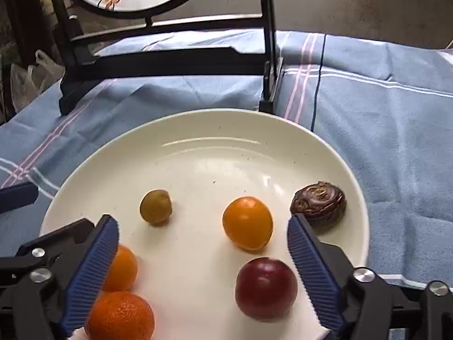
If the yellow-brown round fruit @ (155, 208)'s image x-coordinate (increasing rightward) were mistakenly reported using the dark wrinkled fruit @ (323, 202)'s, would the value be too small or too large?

Too large

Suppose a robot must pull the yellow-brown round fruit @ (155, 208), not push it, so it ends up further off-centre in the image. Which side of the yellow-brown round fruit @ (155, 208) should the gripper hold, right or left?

Left

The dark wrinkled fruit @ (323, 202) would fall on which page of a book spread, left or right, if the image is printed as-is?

Right

